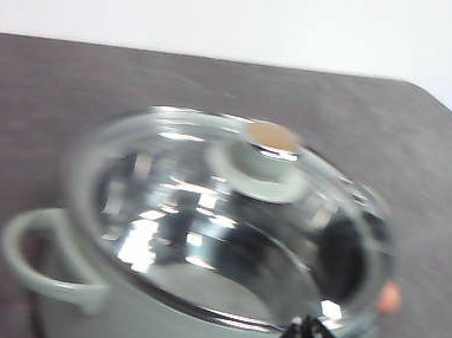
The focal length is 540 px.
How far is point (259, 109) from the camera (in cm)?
82.4
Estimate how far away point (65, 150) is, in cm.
57.2
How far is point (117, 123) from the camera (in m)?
0.388
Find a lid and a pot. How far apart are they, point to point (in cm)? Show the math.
Lid: pixel (233, 225), depth ~ 46.4 cm
Pot: pixel (205, 233), depth ~ 47.0 cm
Difference across the image ~ 2.7 cm
Depth difference = 47.0 - 46.4 = 0.6 cm
Distance = sqrt(difference across the image**2 + depth difference**2) = sqrt(2.7**2 + 0.6**2) = 2.8 cm
